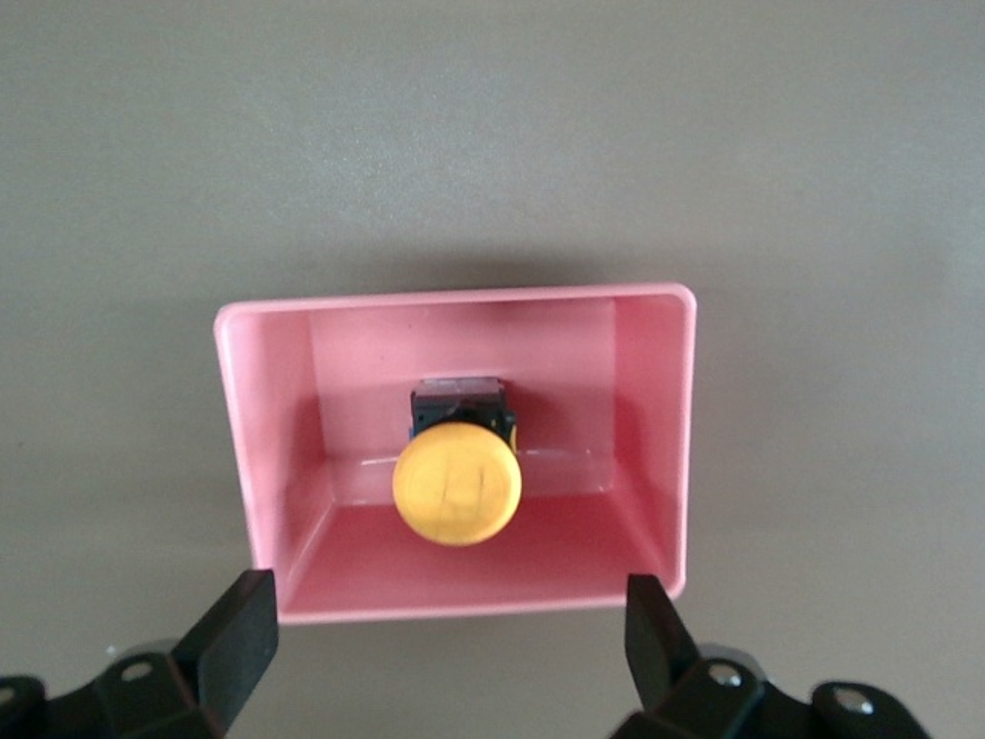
Q1. wrist camera vertical offset from the tool axis to the yellow cap
1) down 0.026 m
2) up 0.026 m
A1. 2

Q2. How much do the fingers need to go left or right to get in line with the yellow cap? In m, please.
A2. Left 0.001 m.

